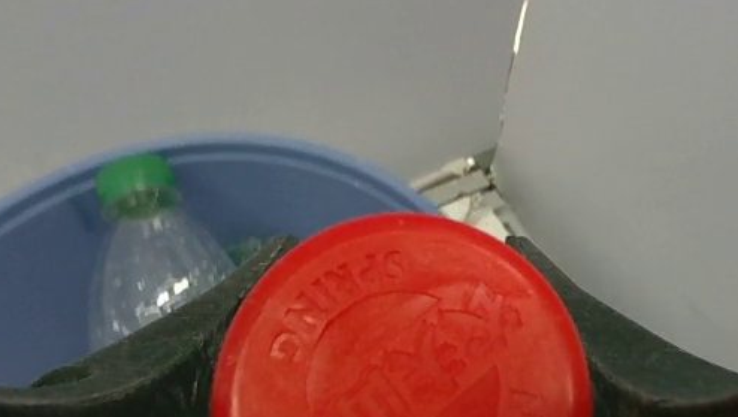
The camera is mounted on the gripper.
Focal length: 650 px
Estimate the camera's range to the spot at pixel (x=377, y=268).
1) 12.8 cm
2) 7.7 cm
2)
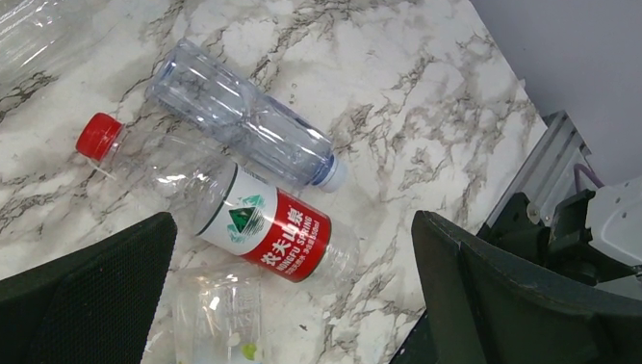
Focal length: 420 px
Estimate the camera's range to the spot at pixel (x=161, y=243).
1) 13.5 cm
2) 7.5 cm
1)
